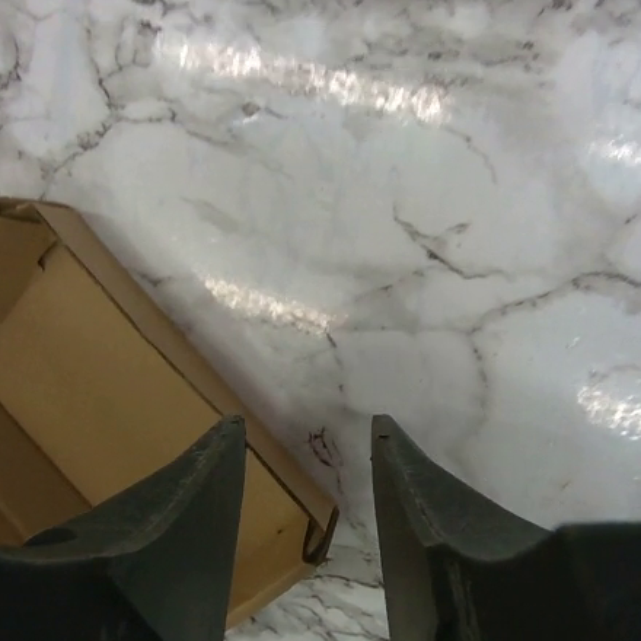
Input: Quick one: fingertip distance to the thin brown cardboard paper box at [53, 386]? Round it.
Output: 11 cm.
